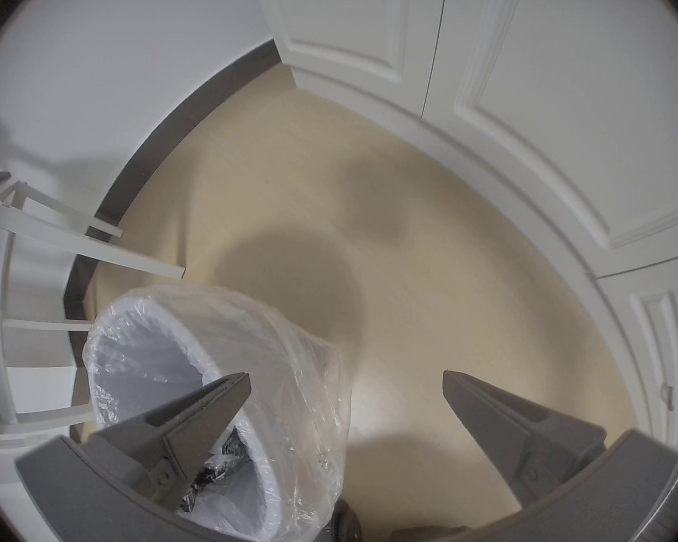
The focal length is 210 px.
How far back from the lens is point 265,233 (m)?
0.382 m

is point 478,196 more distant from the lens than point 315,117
No

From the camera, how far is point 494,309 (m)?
0.293 m

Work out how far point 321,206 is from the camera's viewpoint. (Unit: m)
0.375 m

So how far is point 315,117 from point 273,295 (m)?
0.421 m

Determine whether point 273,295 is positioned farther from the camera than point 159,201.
No

